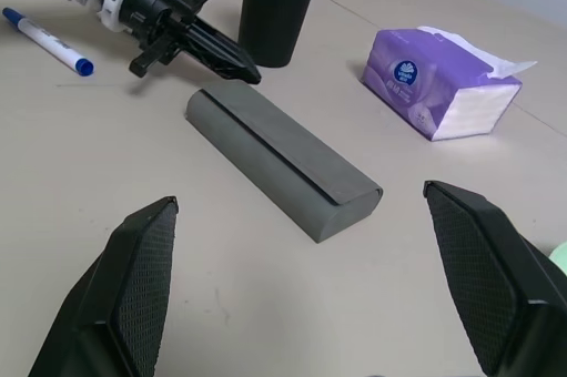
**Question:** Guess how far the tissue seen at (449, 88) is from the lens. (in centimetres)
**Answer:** 39.0

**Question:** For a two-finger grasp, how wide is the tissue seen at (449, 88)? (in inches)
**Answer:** 5.7

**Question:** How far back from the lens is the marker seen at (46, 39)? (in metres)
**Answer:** 0.385

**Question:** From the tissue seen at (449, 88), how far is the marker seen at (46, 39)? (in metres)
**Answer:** 0.364

